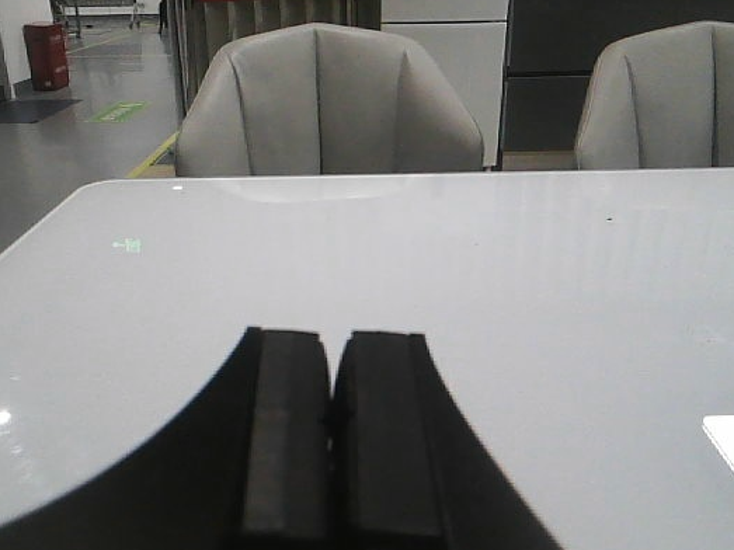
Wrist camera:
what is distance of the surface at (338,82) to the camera 45.2 inches.
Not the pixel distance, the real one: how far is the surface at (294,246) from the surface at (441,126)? 19.3 inches.
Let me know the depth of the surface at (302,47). 44.9 inches.
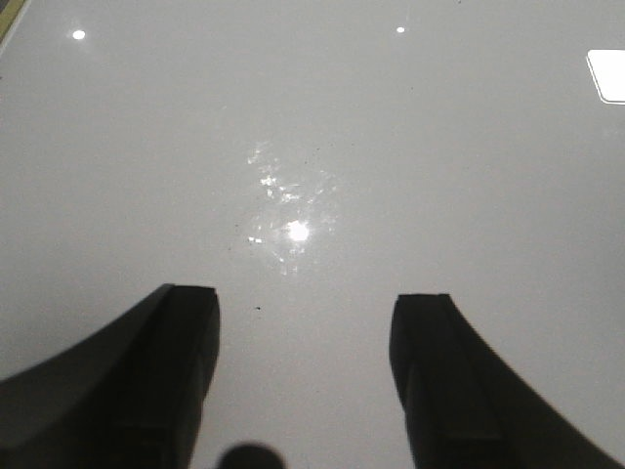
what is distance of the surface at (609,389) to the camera 11.8 inches.
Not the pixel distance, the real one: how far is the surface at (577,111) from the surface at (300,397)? 13.5 inches.
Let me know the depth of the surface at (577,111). 16.9 inches.
